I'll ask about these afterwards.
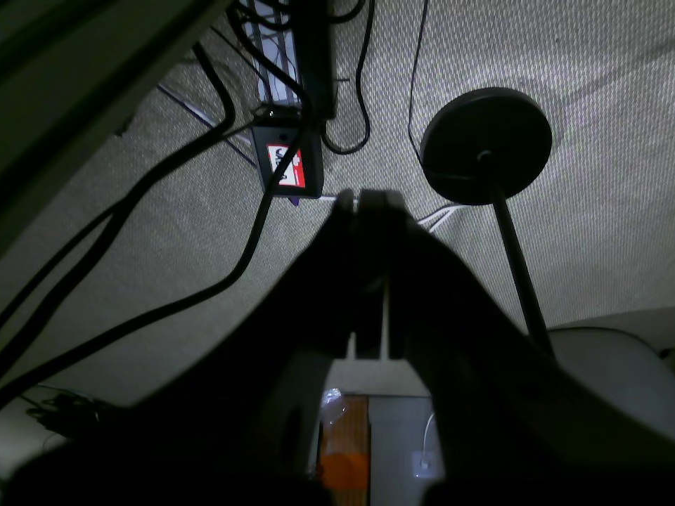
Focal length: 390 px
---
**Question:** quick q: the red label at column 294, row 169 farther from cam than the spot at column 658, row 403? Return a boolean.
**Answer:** false

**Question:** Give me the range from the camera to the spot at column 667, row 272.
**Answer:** 848 mm

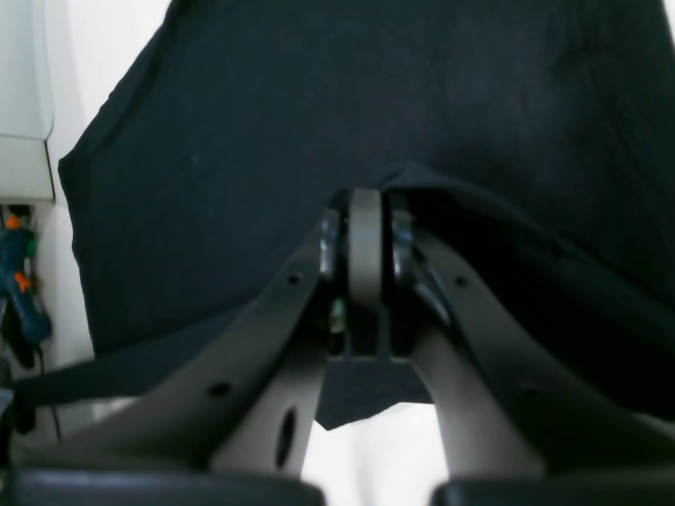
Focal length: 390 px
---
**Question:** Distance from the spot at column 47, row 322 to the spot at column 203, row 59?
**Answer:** 568 mm

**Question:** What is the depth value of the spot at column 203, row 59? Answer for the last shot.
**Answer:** 350 mm

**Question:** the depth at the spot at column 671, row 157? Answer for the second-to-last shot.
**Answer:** 626 mm

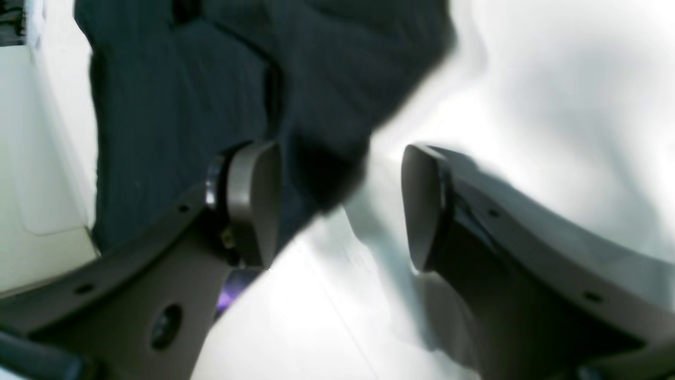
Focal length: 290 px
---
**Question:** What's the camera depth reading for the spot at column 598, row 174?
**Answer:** 99 mm

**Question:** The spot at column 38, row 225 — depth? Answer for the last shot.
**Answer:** 591 mm

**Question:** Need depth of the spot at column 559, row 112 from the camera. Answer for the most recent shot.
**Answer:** 102 mm

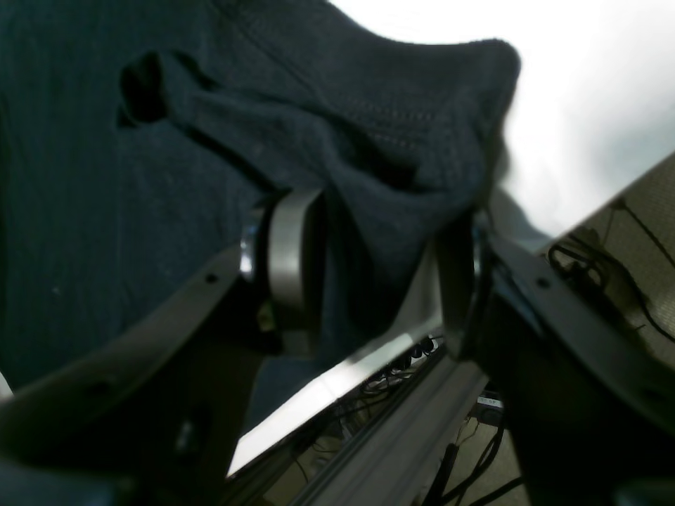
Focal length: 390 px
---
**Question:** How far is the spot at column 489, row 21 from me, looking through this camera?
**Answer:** 117 mm

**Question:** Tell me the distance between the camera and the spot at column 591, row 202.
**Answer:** 112 mm

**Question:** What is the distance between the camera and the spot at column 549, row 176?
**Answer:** 117 mm

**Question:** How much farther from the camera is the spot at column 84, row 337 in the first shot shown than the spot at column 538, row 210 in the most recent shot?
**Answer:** 1172 mm

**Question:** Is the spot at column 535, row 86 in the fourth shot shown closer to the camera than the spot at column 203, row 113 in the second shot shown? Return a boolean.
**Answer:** true

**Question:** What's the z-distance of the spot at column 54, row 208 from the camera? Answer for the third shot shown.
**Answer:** 618 mm

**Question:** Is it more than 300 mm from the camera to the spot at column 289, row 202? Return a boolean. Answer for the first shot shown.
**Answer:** true

